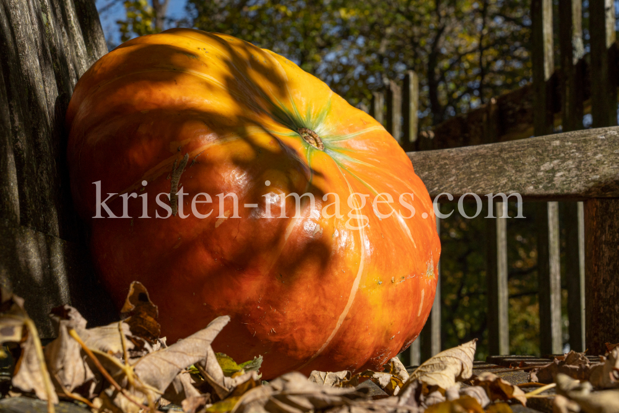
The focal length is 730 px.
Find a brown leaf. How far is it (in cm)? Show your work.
Pixel: (177, 356)
Endpoints: (142, 381), (229, 321)
Size in the image = sqrt((229 - 142)^2 + (381 - 321)^2) = 106 px
Real size: about 7.7 cm
Depth = focal length * real size / size in the image = 730 * 7.7 / 106 = 53.0 cm
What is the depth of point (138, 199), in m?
0.662
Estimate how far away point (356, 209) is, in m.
0.702
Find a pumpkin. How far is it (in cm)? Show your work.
Pixel: (252, 245)
Endpoints: (82, 78), (419, 329)
Size in the image = sqrt((419 - 82)^2 + (329 - 78)^2) = 420 px
Real size: about 39.4 cm
Depth = focal length * real size / size in the image = 730 * 39.4 / 420 = 68.5 cm
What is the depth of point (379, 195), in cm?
74.3
